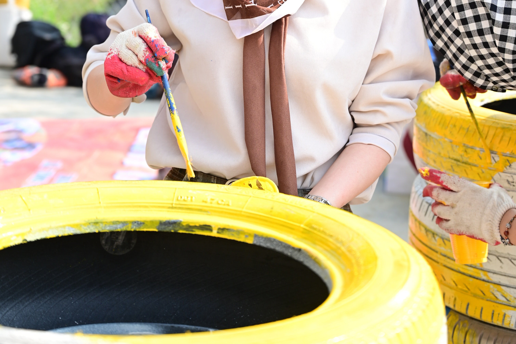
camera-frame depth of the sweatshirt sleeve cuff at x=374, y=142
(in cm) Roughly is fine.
Roughly 109 centimeters from the viewpoint.

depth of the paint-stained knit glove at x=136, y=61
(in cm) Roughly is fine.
Roughly 98 centimeters from the viewpoint.

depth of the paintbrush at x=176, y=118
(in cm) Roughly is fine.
Roughly 98 centimeters from the viewpoint.

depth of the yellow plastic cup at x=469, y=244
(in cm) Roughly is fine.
Roughly 114 centimeters from the viewpoint.

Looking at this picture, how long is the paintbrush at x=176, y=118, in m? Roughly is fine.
Estimated 0.21 meters.

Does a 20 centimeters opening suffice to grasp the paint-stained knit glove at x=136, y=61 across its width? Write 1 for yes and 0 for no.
1

